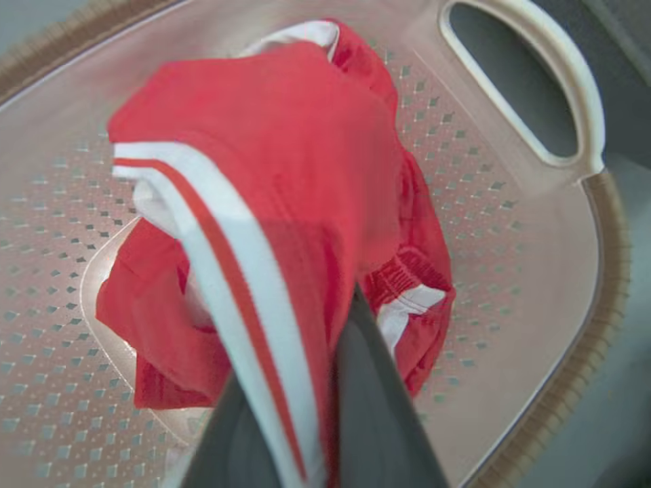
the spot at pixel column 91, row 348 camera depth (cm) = 21
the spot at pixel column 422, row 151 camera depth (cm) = 23
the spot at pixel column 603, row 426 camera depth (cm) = 32
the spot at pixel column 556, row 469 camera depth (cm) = 31
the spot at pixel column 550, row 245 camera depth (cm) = 18
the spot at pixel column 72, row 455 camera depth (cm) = 15
